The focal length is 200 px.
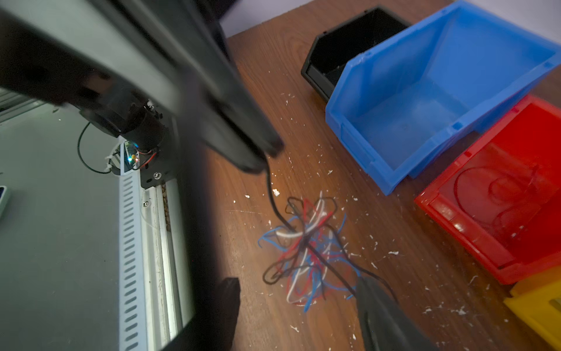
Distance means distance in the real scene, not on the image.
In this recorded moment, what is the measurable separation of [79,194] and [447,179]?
0.63 meters

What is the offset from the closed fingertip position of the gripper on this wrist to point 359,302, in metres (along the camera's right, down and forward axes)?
(0.031, 0.003, -0.006)

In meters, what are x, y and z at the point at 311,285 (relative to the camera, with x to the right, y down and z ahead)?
(0.031, 0.136, 0.265)

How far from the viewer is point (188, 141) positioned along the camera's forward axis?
0.06 m

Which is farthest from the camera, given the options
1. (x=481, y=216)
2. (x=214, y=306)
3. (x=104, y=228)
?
(x=104, y=228)

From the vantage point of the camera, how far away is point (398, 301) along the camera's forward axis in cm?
24.5

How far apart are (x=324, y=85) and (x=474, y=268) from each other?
1.099 feet

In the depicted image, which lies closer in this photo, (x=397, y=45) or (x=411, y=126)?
(x=397, y=45)

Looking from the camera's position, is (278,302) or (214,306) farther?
(278,302)

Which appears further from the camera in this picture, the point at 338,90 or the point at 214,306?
the point at 338,90

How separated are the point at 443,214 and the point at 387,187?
7.3 centimetres

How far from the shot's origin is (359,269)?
265mm

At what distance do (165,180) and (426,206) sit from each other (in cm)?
42.6

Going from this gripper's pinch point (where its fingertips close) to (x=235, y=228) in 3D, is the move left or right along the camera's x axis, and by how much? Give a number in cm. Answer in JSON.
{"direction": "left", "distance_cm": 8.7}

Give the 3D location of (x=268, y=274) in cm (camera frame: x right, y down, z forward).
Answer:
(-2.9, 12.9, 27.7)

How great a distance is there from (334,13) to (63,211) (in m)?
0.76

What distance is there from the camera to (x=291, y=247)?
0.951ft

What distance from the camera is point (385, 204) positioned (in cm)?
30.0

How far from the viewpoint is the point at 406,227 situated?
28.2cm

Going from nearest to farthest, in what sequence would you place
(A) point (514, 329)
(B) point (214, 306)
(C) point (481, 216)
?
(B) point (214, 306)
(A) point (514, 329)
(C) point (481, 216)

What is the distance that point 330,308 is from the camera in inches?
9.85

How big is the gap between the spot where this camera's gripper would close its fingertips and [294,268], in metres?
0.20

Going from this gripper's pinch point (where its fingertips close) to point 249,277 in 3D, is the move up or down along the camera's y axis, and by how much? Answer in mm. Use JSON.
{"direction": "down", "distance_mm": 83}

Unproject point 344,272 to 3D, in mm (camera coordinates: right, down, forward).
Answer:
(75, 121, 266)

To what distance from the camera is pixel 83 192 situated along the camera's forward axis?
0.39 metres

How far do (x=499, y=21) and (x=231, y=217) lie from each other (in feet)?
1.50

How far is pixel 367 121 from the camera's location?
1.218 feet
